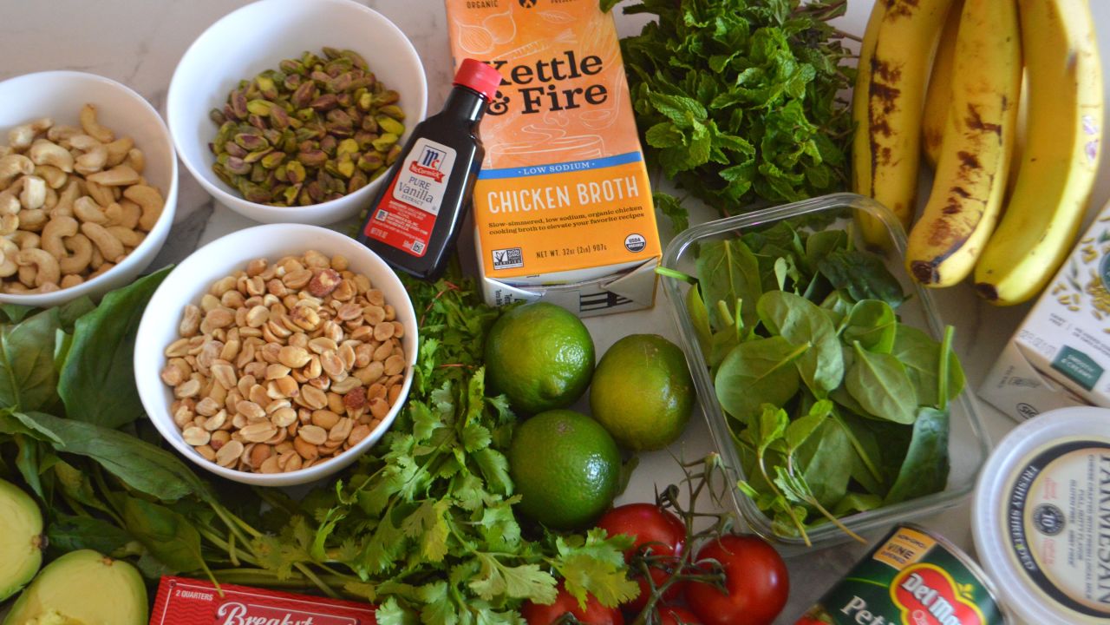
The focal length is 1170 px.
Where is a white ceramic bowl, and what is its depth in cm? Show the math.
Location: (223, 266)
Opposite edges: (137, 375), (395, 275)
Span in the image = √((395 − 137)² + (375 − 275)²) = 277 px
Real span ≈ 15.0 cm
Depth = focal length × real span ÷ span in the image = 1170 × 15.0 ÷ 277 = 63.4 cm
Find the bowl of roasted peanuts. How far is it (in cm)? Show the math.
Location: (277, 352)
Opposite edges: (141, 398), (412, 311)
Span in the image = √((412 − 141)² + (398 − 311)²) = 285 px
Real span ≈ 15.2 cm
Depth = focal length × real span ÷ span in the image = 1170 × 15.2 ÷ 285 = 62.4 cm
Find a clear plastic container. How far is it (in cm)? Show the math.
Location: (911, 313)
Opposite edges: (725, 220), (924, 514)
Span in the image = √((924 − 725)² + (514 − 220)²) = 355 px
Real span ≈ 18.9 cm
Depth = focal length × real span ÷ span in the image = 1170 × 18.9 ÷ 355 = 62.3 cm
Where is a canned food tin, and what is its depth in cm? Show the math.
Location: (910, 585)
Opposite edges: (795, 623), (988, 581)
Span in the image = √((988 − 795)² + (623 − 581)²) = 198 px
Real span ≈ 9.4 cm
Depth = focal length × real span ÷ span in the image = 1170 × 9.4 ÷ 198 = 55.5 cm
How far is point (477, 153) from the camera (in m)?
0.655
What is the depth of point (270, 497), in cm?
63.2
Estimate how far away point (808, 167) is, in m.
0.685
